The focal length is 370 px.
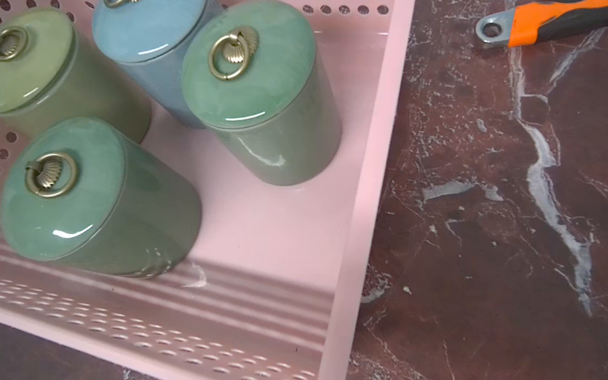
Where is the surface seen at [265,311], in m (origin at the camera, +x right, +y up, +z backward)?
(-0.025, -0.075, -0.246)

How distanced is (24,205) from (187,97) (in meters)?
0.100

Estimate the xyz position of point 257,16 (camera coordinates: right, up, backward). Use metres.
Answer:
(-0.025, 0.089, -0.208)

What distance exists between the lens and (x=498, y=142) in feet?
0.788

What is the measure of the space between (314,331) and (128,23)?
209 millimetres

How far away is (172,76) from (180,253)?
113 millimetres

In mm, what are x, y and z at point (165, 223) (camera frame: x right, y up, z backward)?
(-88, -20, -245)

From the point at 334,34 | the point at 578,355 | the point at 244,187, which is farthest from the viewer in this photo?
the point at 334,34

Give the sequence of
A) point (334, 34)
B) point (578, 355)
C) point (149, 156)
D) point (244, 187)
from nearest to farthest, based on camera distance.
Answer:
point (578, 355) → point (149, 156) → point (244, 187) → point (334, 34)

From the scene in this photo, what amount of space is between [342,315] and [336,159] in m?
0.134

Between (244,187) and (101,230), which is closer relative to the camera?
(101,230)

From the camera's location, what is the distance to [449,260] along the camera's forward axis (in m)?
0.225

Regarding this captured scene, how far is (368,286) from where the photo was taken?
234 millimetres

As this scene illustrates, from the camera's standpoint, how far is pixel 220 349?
0.722 feet

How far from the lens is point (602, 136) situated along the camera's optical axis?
0.223 m

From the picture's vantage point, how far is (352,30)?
29.4 centimetres

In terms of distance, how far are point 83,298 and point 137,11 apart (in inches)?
7.64

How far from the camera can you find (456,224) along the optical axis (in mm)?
231

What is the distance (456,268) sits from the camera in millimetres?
222

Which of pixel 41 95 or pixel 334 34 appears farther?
pixel 334 34

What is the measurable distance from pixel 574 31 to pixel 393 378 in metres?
0.247

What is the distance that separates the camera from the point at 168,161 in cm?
30.9
